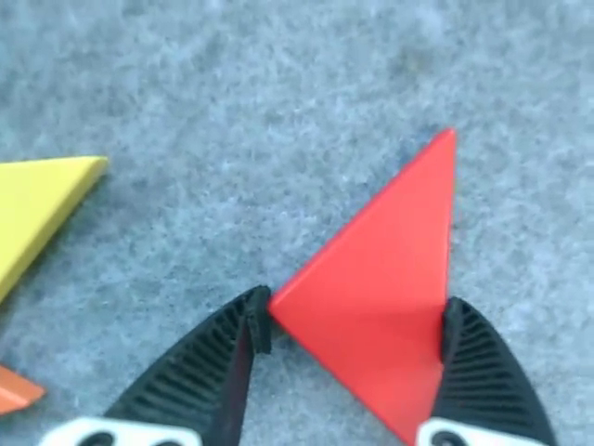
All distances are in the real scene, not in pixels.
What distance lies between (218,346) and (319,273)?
2.9cm

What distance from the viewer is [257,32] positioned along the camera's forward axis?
10.8cm

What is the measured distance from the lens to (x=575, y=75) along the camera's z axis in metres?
0.109

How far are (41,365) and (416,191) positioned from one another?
0.113 metres

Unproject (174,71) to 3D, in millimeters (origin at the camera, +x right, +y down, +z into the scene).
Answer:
(-34, -39, 108)

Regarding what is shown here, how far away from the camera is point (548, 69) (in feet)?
0.358

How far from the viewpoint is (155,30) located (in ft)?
0.352

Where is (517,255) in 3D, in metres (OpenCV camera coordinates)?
(0.058, 0.009, 0.115)

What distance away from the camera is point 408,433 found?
11.0 centimetres

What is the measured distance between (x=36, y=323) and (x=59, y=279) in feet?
0.048

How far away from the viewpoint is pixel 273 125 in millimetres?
110

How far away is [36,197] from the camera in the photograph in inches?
4.06

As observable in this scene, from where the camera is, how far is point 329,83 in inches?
4.30

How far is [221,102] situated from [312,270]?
5.0 centimetres

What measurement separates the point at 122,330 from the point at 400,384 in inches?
3.01

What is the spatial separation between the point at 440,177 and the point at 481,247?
26 mm

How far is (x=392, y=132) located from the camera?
0.364 ft

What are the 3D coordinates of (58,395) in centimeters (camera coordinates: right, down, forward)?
(-7.0, 4.8, 11.8)
